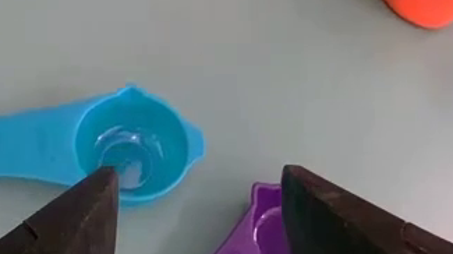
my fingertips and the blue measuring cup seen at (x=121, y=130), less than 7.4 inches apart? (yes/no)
Yes.
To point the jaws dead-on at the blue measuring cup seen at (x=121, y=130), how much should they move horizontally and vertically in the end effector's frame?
1.5 inches to the left; 1.5 inches down.
